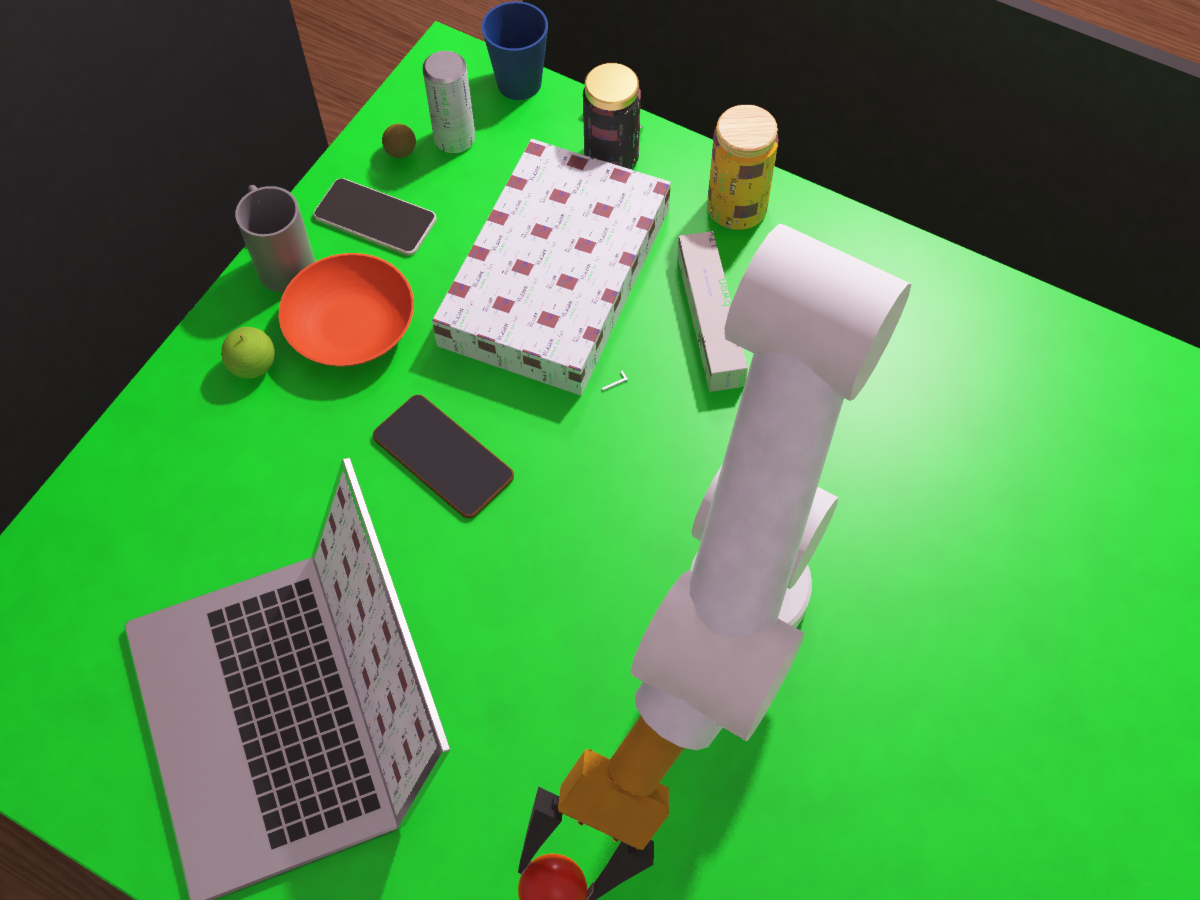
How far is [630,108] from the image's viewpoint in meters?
1.673

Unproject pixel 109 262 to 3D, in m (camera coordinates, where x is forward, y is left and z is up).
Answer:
(1.959, 0.683, 0.261)

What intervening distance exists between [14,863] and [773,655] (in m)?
1.421

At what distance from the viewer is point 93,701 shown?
4.766 ft

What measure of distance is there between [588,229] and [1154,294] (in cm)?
83.1

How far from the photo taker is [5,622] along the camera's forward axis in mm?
1495

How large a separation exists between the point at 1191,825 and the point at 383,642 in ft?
2.662

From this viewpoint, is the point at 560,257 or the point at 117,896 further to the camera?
the point at 117,896

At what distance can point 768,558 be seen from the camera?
107.4 cm

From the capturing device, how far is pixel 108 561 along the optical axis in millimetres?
1527

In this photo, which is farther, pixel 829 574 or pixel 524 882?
pixel 829 574

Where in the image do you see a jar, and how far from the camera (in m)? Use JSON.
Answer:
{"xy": [742, 166], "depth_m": 1.621}

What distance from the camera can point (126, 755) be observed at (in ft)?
4.677

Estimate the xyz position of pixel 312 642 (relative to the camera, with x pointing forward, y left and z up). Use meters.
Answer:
(1.468, 0.300, -0.201)

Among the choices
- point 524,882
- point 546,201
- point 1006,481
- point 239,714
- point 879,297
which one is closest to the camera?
point 879,297

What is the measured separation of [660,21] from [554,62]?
10.05 inches

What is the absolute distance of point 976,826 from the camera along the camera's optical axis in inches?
54.57

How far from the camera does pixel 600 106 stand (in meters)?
1.664

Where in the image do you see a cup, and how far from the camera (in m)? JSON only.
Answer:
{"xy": [514, 33], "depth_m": 1.814}
